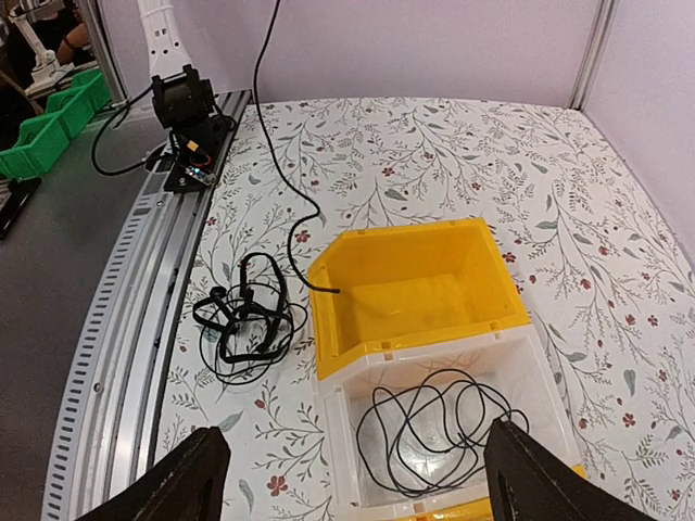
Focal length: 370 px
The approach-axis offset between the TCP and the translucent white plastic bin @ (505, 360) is 17.1 cm.
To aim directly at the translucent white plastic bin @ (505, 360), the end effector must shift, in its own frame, down.
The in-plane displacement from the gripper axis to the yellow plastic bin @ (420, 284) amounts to 7.7 cm right and 10.5 cm down.
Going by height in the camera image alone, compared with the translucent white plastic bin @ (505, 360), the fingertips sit lower.
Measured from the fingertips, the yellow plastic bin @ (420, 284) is 30.8 cm away.
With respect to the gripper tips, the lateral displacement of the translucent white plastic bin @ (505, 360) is 13.9 cm right.
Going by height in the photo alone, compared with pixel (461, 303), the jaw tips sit lower.
